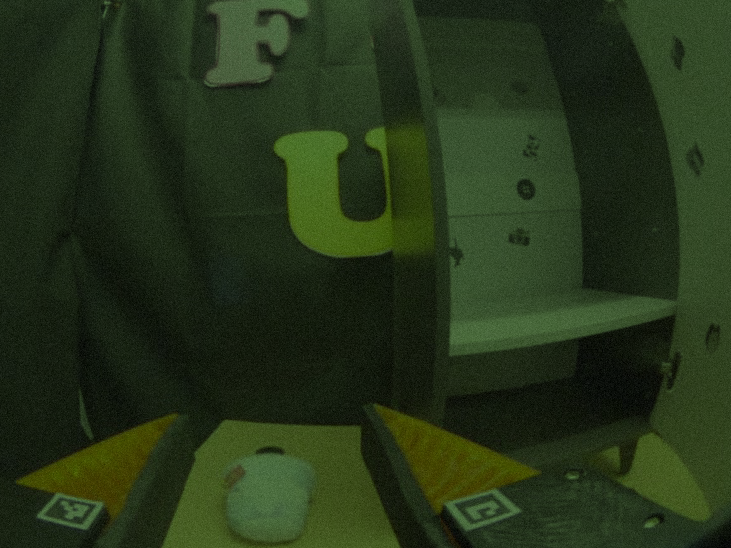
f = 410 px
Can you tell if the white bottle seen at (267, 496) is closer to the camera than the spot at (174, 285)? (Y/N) Y
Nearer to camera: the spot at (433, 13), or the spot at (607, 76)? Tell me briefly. The spot at (607, 76), by the look of it.
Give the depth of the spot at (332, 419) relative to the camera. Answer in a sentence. I'd estimate 980 millimeters.
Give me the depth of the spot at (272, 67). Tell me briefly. About 902 millimeters.
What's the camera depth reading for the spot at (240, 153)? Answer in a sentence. That's 889 millimeters.
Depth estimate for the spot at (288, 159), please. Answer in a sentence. The camera is 892 millimeters from the spot at (288, 159).
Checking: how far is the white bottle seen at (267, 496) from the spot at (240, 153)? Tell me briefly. roughly 823 millimeters
